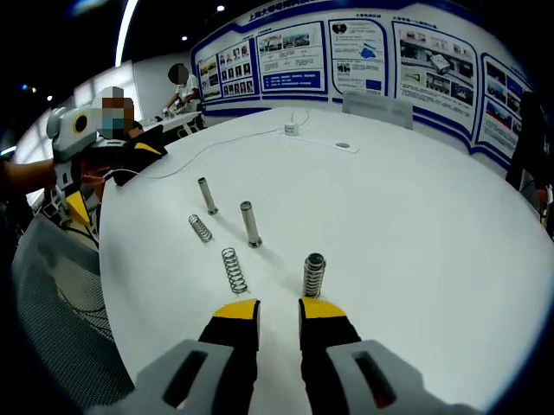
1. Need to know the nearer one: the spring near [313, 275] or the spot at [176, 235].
The spring near [313, 275].
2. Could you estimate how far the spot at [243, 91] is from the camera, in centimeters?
~271.2 cm.
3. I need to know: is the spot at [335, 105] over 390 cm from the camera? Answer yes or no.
No.
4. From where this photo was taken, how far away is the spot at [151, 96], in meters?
~2.747 m.
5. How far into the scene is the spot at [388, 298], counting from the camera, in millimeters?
~141 mm.
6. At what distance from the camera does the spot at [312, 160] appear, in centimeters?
~38.0 cm.
